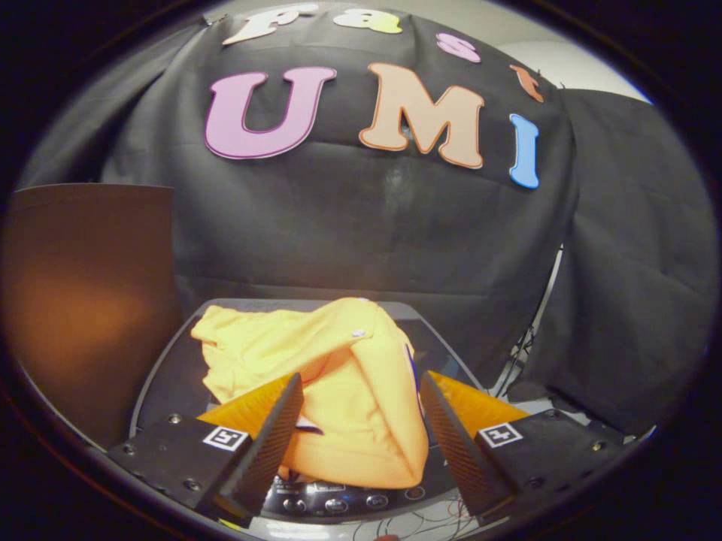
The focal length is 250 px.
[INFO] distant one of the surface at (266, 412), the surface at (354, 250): The surface at (354, 250).
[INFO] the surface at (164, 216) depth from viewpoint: 23 cm.
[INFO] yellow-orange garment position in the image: (331, 376)
